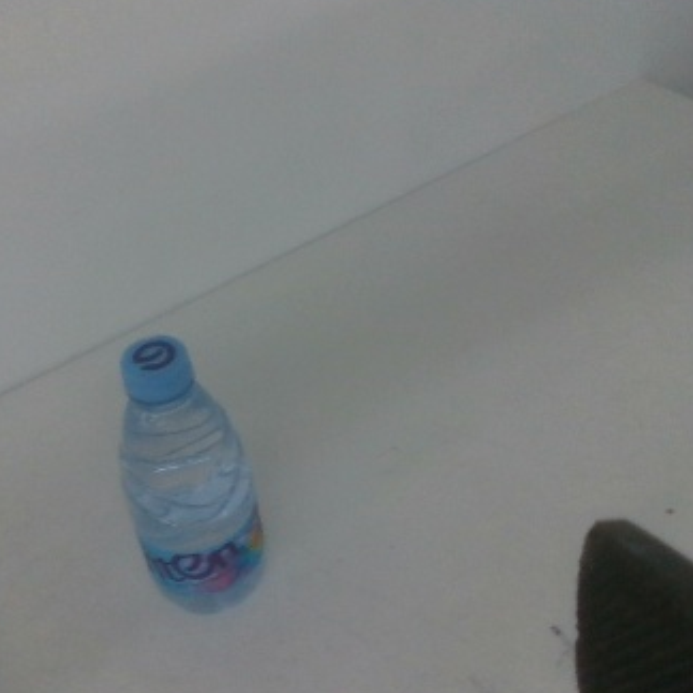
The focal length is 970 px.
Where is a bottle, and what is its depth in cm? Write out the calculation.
Position in the image: (182, 467)
Endpoints: (124, 491), (243, 456)
Apparent span = √((243 − 124)² + (491 − 456)²) = 124 px
Physical span ≈ 5.7 cm
Depth = focal length × physical span ÷ apparent span = 970 × 5.7 ÷ 124 = 44.6 cm
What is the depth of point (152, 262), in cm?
69.2
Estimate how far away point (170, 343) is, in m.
0.42
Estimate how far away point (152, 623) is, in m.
0.51
